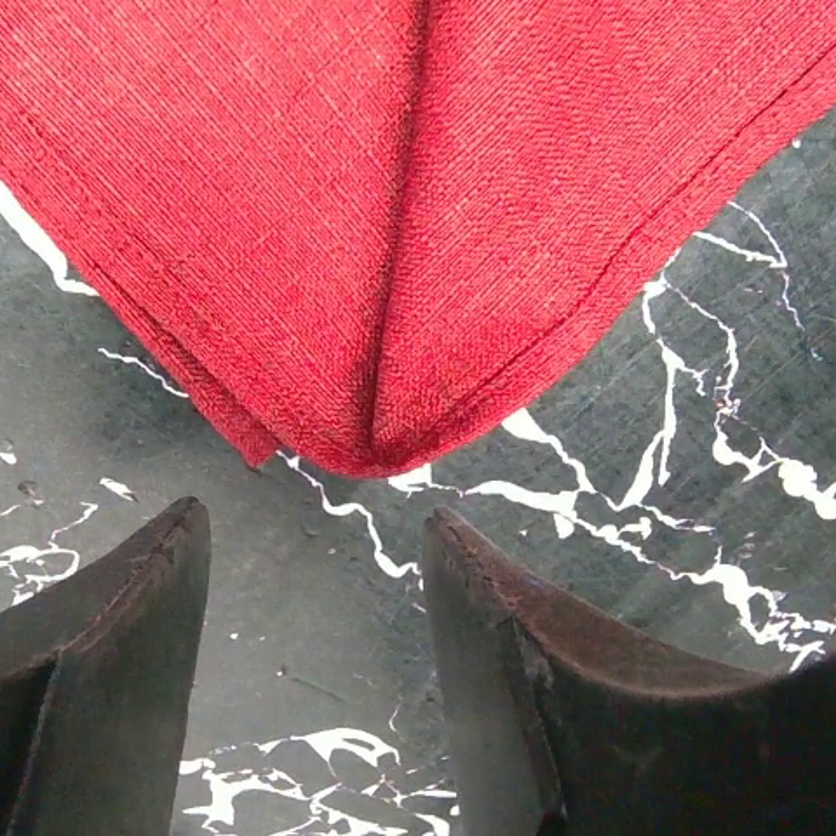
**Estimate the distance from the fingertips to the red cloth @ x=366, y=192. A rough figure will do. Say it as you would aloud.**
Sixty-three millimetres.

